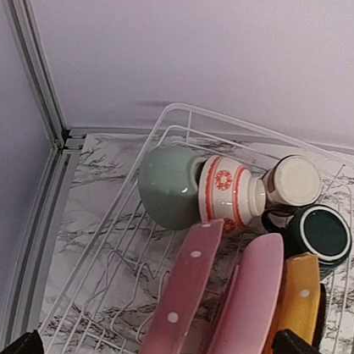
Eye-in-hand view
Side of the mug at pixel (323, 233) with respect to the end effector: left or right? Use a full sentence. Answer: The side of the gripper that the mug at pixel (323, 233) is on is the right.
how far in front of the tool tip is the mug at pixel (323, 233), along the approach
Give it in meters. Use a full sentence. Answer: The approach-axis offset between the TCP and the mug at pixel (323, 233) is 0.186 meters.
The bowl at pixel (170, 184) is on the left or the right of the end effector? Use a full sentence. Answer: Relative to my fingers, the bowl at pixel (170, 184) is on my right.
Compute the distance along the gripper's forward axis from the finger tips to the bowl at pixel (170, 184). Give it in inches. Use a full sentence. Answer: The fingertips would draw even with the bowl at pixel (170, 184) after a forward move of 10.3 inches.
